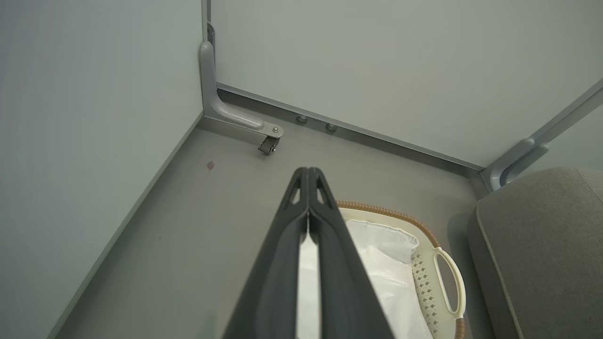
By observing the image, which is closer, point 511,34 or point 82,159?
point 82,159

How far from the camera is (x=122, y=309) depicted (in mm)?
358

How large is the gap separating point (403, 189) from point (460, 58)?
37.8 cm

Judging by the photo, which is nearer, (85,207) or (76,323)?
(85,207)

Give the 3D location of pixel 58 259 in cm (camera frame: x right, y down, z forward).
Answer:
(-28.6, 11.6, 25.1)

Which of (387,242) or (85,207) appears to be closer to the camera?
(85,207)

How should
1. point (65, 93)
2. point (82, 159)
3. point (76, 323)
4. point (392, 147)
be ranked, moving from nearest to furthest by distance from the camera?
point (65, 93) < point (82, 159) < point (76, 323) < point (392, 147)

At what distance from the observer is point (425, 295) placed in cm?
41.4

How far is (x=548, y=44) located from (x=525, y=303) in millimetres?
546

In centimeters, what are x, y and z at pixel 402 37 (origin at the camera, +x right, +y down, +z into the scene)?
(22.7, -28.0, 51.2)

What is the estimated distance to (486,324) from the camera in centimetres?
49.9

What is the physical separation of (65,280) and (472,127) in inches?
36.36

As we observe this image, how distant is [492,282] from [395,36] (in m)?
0.58

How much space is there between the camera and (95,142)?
265 mm

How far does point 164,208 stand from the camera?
18.92 inches

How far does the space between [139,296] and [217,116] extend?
0.40m

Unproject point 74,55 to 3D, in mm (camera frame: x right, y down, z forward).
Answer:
(-216, -101, 205)

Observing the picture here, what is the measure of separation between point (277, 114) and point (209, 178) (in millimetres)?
327

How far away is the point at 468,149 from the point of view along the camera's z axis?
72.2cm

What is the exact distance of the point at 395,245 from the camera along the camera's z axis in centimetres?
46.5

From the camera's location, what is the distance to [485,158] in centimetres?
74.2

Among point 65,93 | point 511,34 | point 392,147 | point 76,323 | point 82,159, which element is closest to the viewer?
point 65,93

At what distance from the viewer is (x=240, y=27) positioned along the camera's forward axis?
1.767 ft
